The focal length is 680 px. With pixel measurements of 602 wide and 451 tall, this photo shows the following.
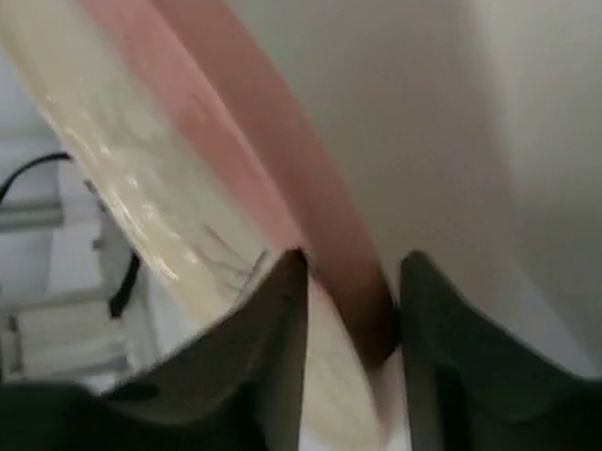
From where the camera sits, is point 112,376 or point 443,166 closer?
point 443,166

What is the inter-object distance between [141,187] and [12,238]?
31.22 inches

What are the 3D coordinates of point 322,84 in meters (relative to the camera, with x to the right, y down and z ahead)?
(0.007, -0.045, 0.211)

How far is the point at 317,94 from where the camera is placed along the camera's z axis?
21.6 centimetres

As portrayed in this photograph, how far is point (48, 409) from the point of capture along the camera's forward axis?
0.036 meters

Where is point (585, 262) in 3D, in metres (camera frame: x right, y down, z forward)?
(0.054, 0.007, 0.124)

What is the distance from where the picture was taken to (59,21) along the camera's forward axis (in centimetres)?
19.5

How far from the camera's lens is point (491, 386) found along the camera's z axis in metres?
0.075

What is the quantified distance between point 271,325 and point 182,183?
0.370 ft

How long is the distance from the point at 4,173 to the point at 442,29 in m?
0.825

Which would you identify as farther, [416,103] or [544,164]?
[416,103]

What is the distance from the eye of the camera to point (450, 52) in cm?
15.2

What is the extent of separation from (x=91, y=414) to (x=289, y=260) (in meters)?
0.097

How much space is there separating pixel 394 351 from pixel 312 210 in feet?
0.121

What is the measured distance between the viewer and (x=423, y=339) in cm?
9.7

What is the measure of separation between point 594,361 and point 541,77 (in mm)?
56

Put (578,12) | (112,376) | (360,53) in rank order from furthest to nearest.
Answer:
1. (112,376)
2. (360,53)
3. (578,12)

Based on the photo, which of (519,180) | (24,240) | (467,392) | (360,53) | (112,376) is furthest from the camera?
(24,240)

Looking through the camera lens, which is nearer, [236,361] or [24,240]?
[236,361]

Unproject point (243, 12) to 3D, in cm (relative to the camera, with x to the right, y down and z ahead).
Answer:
(-2.3, -8.5, 26.5)

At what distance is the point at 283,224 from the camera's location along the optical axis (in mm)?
123

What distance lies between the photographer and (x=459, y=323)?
0.099 meters

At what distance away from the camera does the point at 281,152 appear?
119mm
